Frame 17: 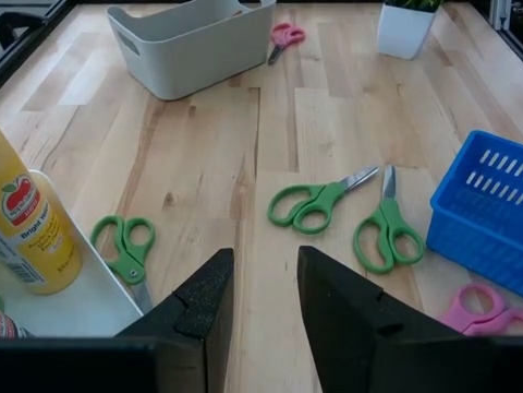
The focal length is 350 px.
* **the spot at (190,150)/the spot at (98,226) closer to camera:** the spot at (98,226)
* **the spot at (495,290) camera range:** 28.6 cm
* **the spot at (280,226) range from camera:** 32.0 cm
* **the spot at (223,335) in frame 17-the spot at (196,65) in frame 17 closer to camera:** the spot at (223,335) in frame 17
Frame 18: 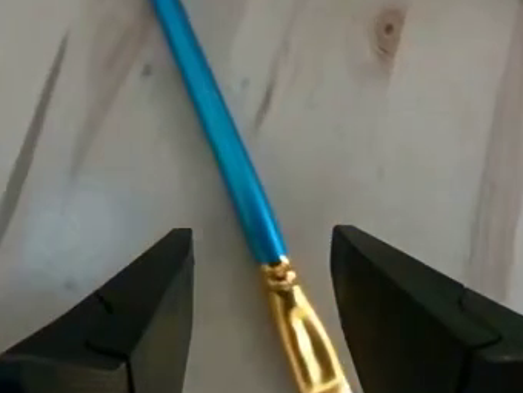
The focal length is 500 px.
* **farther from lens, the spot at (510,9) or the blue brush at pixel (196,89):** the spot at (510,9)
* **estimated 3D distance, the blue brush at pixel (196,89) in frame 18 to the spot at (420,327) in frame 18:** 8.0 cm
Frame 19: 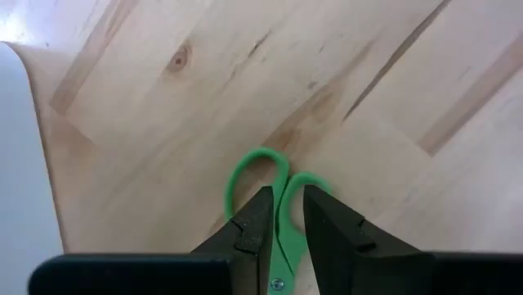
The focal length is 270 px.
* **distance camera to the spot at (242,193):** 14.1 cm
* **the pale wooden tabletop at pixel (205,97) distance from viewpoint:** 13.7 cm
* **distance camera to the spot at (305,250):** 14.0 cm
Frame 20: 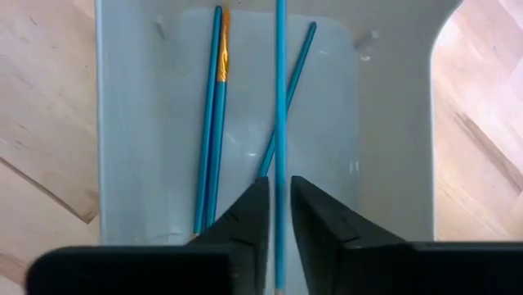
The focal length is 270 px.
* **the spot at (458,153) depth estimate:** 19.8 cm
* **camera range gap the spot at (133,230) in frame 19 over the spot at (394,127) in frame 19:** 2.6 cm
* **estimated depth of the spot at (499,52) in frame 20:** 20.6 cm
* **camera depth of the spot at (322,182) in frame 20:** 17.5 cm
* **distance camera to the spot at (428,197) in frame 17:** 34.7 cm
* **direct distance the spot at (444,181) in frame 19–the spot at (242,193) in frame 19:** 10.0 cm
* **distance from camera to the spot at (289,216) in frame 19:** 13.7 cm
